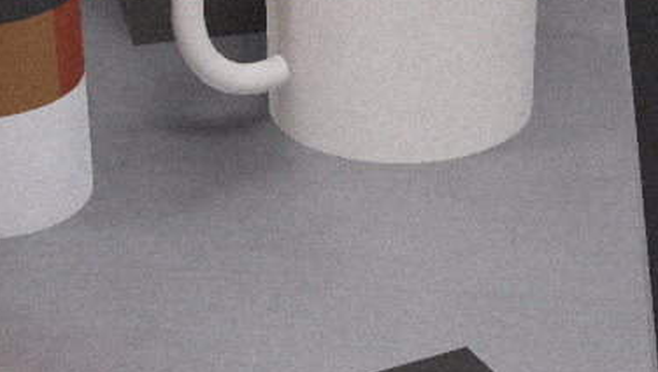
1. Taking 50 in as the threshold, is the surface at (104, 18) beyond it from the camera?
No.
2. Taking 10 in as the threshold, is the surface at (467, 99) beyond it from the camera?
Yes.
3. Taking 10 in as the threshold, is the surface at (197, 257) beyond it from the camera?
Yes.
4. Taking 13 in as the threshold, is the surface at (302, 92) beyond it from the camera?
Yes.
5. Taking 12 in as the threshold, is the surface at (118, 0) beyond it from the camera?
Yes.
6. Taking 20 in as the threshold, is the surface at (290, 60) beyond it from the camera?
Yes.
